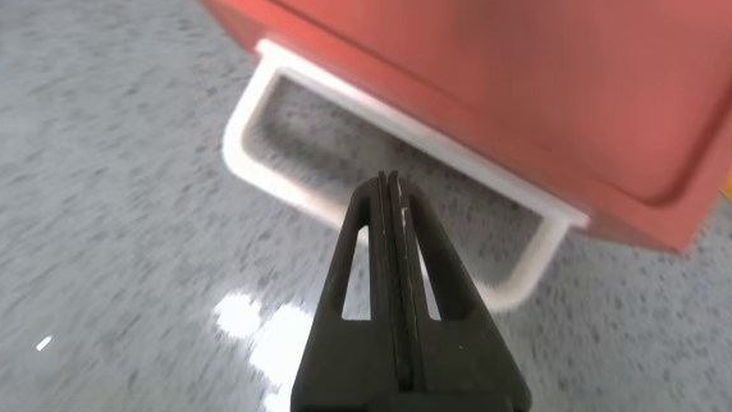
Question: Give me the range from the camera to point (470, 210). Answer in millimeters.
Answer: The camera is 223 mm from point (470, 210).

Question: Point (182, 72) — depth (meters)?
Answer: Its depth is about 0.219 m.

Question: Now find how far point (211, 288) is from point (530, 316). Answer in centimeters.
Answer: 17.3 cm or so.

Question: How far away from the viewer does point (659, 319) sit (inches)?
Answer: The camera is 8.9 in from point (659, 319).

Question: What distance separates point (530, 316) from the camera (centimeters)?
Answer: The camera is 22.6 cm from point (530, 316).

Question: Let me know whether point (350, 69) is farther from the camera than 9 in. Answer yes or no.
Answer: no

